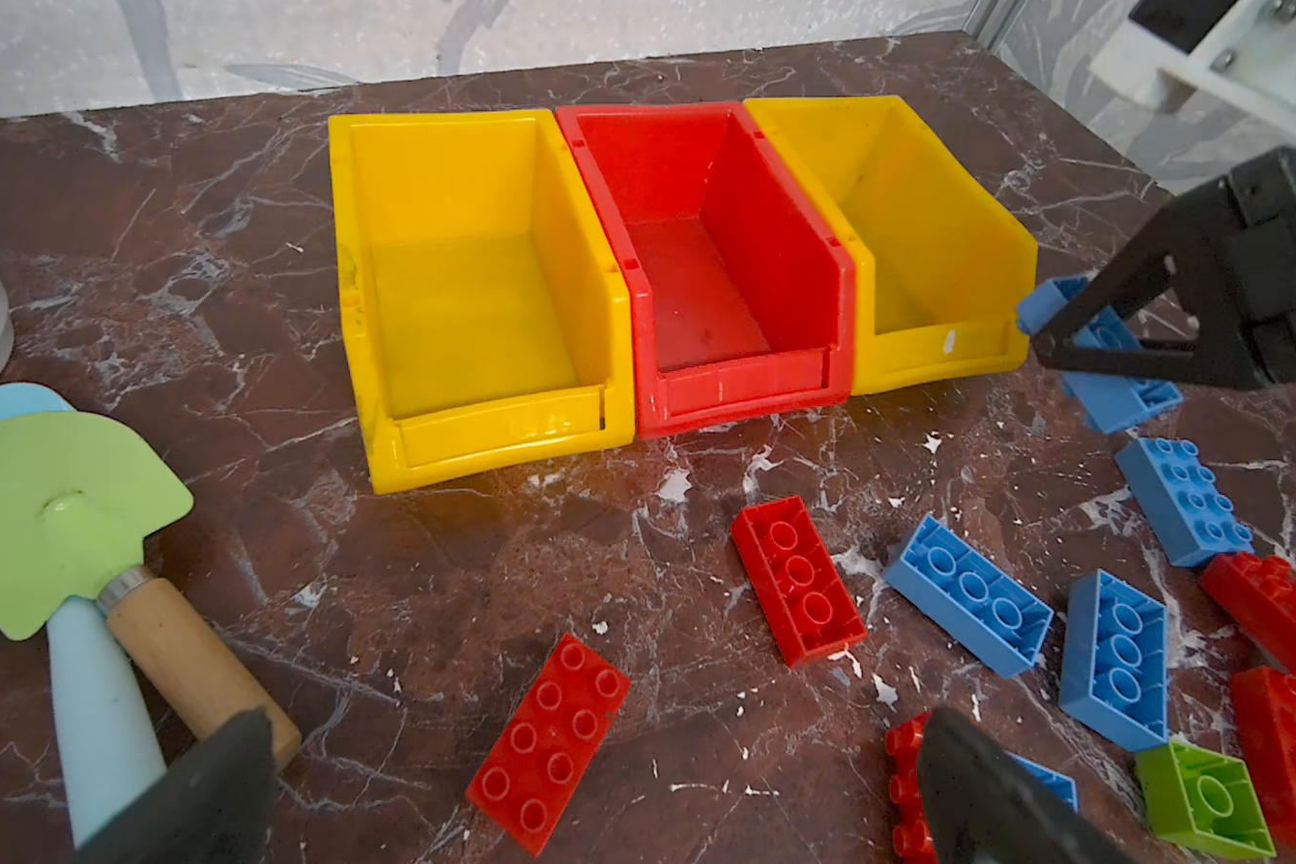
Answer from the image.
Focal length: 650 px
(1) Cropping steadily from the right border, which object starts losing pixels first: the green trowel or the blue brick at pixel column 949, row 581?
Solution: the blue brick
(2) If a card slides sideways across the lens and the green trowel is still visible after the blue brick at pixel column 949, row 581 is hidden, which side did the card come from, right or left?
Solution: right
